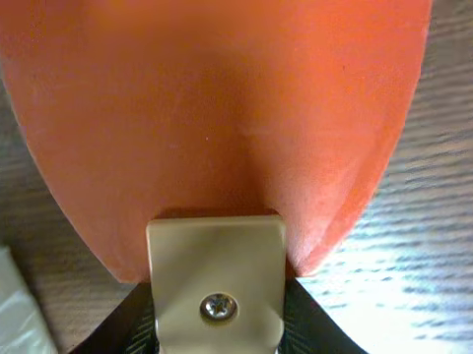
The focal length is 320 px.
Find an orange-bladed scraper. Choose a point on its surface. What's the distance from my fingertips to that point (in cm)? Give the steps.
Where the fingertips would meet: at (212, 292), depth ≈ 9.5 cm
Orange-bladed scraper: at (216, 117), depth ≈ 8.2 cm
Forward = object depth - fingertip depth = 8.2 - 9.5 = -1.3 cm
Right of the fingertips ≈ 0.1 cm
Down from the fingertips ≈ -5.0 cm
Total distance = √(forward² + right² + down²) = √((-1.3)² + 0.1² + (-5.0)²) = 5.2 cm
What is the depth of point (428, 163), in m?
0.089
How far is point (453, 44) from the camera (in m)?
0.082
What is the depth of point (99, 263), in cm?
10.0
